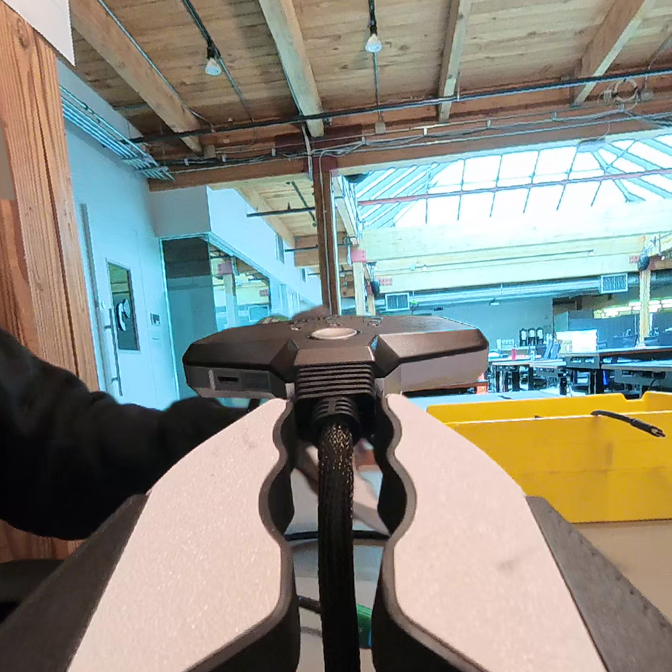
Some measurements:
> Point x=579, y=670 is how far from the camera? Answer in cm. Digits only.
5.8
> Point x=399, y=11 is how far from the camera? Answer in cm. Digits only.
437.4
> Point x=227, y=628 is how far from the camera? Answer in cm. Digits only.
6.3
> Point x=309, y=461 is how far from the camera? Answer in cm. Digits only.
23.2
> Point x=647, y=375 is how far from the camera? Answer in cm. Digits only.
349.1
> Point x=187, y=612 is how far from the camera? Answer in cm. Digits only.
6.6
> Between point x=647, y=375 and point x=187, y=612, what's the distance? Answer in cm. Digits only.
403.9
